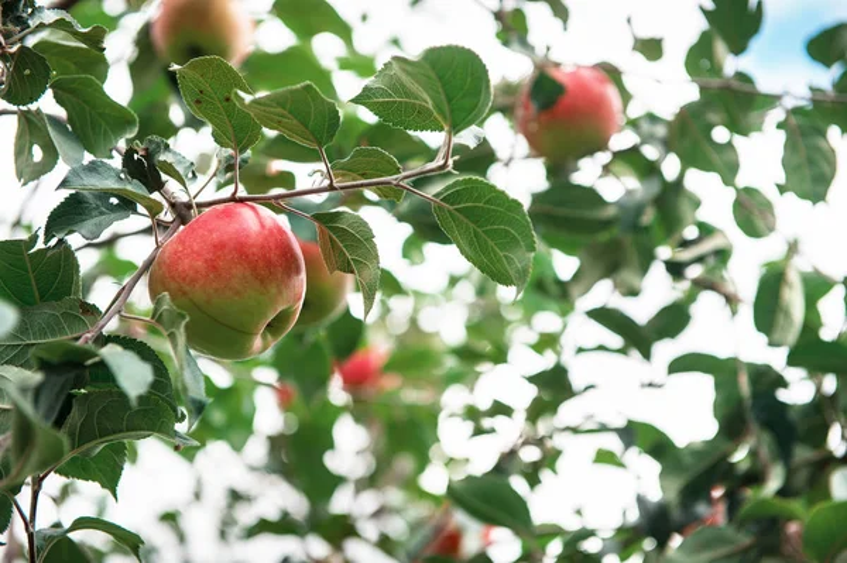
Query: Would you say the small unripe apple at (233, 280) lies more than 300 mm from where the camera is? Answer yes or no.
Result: Yes.
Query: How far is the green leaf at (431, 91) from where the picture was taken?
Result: Roughly 575 mm.
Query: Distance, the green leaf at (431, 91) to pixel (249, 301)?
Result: Roughly 127 mm.
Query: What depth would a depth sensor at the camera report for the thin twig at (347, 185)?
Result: Roughly 597 mm.
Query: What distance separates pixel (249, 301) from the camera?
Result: Roughly 605 mm.
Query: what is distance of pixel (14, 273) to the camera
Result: Roughly 595 mm.
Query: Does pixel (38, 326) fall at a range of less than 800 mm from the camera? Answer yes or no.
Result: Yes.
